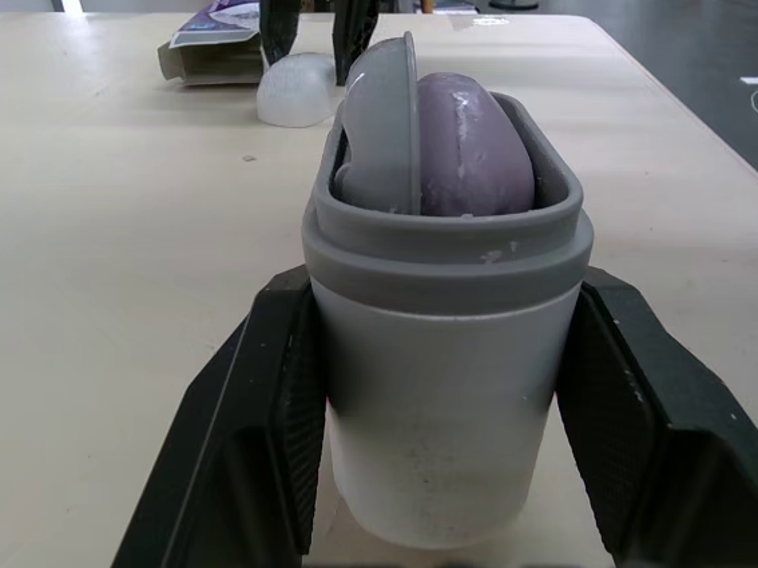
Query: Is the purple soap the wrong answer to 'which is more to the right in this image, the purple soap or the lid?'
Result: No.
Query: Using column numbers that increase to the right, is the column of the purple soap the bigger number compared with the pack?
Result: Yes.
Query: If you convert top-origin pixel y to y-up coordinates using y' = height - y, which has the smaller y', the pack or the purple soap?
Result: The purple soap.
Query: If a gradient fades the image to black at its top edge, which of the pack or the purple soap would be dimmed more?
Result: The pack.
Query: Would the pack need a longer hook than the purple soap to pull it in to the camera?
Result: Yes.
